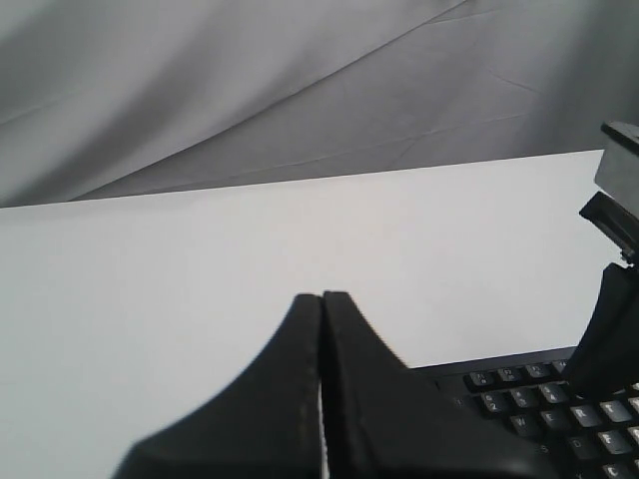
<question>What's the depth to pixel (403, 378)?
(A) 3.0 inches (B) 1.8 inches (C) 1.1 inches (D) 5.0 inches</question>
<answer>A</answer>
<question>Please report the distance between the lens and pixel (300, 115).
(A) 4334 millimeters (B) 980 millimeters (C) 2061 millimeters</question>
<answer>B</answer>
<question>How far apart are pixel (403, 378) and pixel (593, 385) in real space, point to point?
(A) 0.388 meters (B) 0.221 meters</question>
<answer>B</answer>
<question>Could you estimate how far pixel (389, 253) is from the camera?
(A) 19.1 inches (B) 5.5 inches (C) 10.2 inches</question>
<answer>A</answer>
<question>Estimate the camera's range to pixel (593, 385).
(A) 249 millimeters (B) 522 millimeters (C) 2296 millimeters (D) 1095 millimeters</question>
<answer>A</answer>
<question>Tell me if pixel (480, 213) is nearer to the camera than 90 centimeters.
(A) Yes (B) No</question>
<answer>A</answer>
